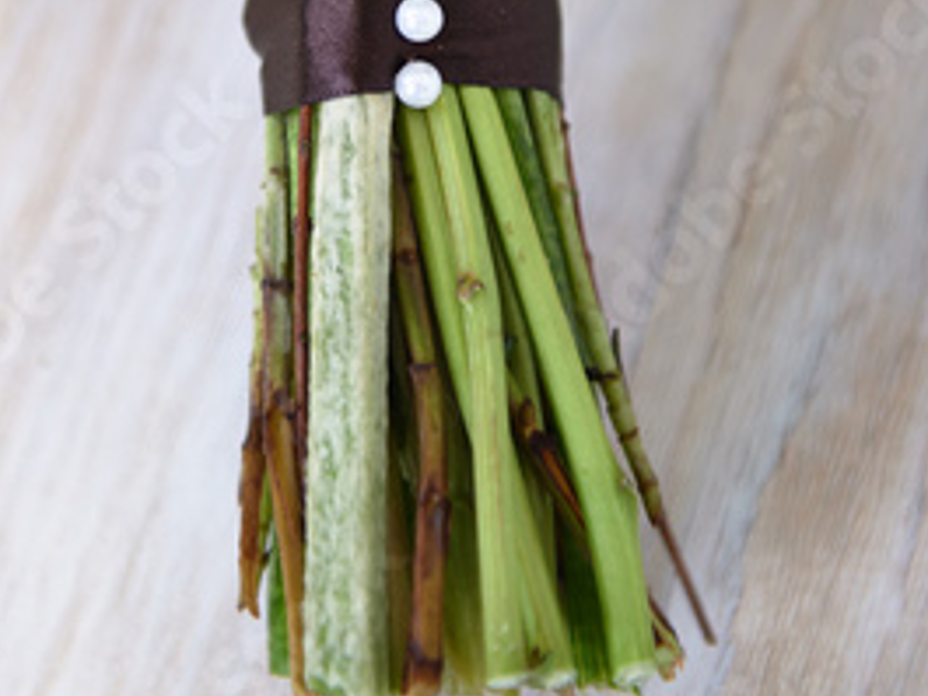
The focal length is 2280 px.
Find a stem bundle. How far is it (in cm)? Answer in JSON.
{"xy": [439, 410], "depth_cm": 32.4}
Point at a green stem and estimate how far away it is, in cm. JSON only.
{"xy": [348, 403], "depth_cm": 32.1}
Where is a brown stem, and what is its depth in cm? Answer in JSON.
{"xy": [425, 456], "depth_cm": 32.1}
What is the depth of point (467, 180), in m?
0.326
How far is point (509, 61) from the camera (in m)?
0.332
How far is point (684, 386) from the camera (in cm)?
38.6
